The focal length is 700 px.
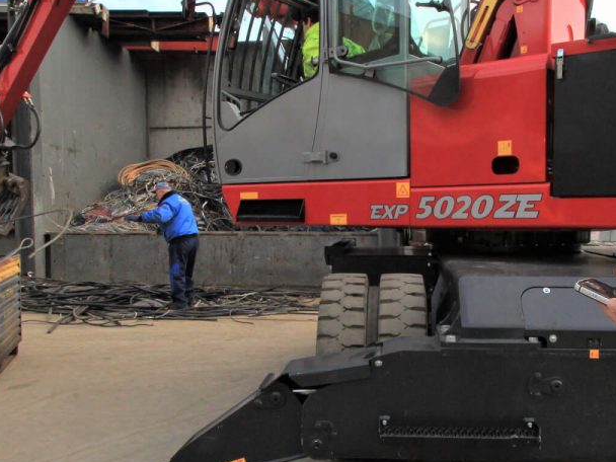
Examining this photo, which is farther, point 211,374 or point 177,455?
point 211,374

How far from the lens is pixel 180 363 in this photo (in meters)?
6.46

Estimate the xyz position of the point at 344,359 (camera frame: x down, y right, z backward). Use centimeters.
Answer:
(58, 17, -315)

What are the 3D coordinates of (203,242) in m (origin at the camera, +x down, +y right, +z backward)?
(0.19, -1.62, -11.01)

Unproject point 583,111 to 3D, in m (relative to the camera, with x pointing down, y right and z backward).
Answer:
(-0.61, 1.43, -3.63)

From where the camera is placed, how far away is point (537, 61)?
12.4ft

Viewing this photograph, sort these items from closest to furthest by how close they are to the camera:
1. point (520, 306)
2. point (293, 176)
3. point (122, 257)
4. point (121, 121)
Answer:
1. point (520, 306)
2. point (293, 176)
3. point (122, 257)
4. point (121, 121)

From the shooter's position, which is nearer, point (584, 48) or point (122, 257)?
point (584, 48)

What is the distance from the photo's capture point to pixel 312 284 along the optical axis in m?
10.8

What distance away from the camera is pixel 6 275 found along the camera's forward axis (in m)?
6.25

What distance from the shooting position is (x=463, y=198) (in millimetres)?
3868

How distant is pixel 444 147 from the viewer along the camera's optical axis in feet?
12.8

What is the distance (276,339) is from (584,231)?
365cm

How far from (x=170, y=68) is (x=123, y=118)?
1.70 metres

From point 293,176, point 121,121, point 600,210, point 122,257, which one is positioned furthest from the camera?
point 121,121

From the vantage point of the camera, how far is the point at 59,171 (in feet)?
39.9

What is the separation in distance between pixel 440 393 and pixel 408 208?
135cm

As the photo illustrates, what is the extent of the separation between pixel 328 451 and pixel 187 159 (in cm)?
1214

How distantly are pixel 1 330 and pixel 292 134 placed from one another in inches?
130

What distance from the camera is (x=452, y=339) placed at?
2.95m

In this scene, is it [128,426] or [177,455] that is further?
[128,426]

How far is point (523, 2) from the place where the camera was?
4261mm

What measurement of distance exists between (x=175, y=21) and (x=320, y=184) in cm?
1022
